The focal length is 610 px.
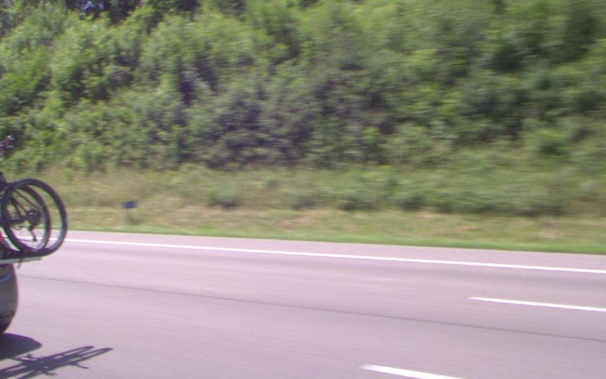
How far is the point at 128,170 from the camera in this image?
27.4m

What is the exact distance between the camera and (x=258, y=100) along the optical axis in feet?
84.0

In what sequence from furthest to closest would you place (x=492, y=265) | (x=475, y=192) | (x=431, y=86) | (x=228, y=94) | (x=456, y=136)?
(x=228, y=94)
(x=431, y=86)
(x=456, y=136)
(x=475, y=192)
(x=492, y=265)

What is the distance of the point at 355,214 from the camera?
65.5ft

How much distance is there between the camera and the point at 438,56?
25.2m

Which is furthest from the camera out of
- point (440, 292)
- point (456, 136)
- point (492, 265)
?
point (456, 136)

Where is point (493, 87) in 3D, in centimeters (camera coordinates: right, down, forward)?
(665, -345, 2182)

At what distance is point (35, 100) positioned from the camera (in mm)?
36037

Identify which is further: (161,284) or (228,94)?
(228,94)

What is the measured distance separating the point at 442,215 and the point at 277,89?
9.29m

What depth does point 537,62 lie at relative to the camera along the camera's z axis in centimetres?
2217

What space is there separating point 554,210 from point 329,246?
256 inches

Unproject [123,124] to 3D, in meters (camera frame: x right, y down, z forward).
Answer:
(-8.77, -3.05, 28.93)

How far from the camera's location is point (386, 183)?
20.3 meters

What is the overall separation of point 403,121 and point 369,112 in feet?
4.40

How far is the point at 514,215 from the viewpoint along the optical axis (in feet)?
59.0

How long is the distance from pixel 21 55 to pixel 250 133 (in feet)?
82.7

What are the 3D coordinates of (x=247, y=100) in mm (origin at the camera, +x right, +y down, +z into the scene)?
(-2418, -3705, 25956)

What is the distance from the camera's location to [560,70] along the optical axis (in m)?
20.6

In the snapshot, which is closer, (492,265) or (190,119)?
(492,265)

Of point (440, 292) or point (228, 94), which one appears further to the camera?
point (228, 94)

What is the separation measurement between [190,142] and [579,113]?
15.2m

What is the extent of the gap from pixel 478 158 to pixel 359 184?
12.9ft
